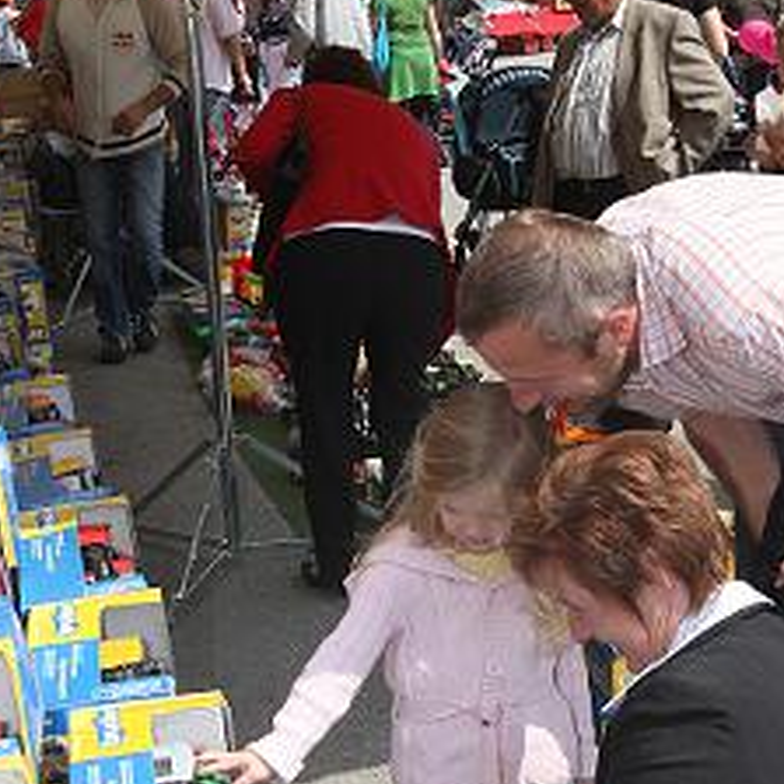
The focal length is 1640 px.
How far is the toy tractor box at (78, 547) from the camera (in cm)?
349.8
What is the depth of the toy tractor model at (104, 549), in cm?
352.1
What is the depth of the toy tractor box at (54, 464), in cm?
409.0
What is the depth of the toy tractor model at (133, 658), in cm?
312.5
